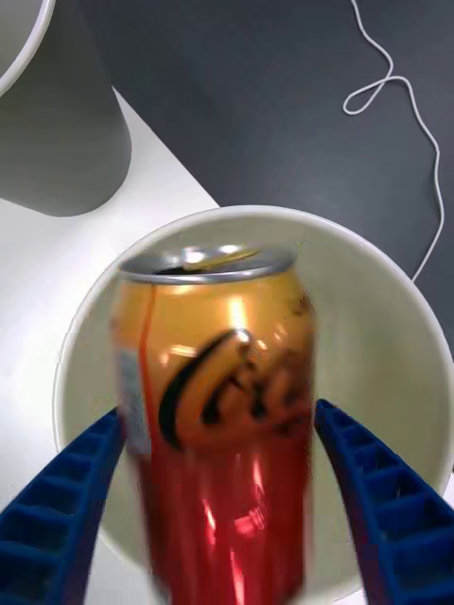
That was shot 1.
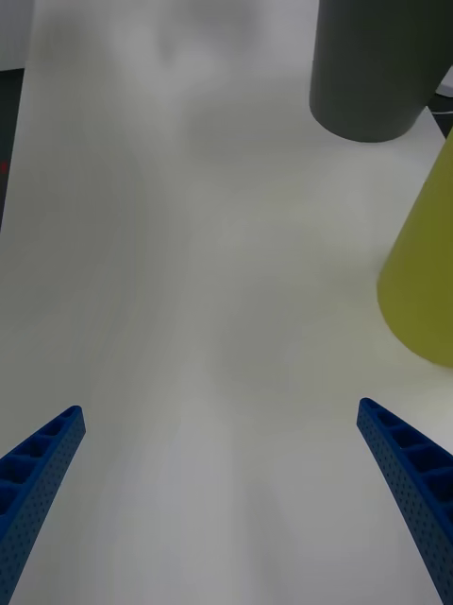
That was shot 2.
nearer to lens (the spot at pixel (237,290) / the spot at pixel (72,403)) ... spot at pixel (72,403)
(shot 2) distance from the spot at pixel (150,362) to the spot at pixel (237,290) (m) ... 0.124
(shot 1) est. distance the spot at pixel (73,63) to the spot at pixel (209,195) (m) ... 0.209
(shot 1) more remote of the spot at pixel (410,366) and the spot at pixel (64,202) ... spot at pixel (64,202)
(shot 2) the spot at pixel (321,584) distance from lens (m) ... 0.298
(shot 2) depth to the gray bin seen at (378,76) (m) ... 0.427
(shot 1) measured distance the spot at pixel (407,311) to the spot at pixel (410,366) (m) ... 0.038
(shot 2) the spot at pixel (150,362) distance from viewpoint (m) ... 0.381
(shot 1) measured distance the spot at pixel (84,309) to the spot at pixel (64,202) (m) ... 0.253
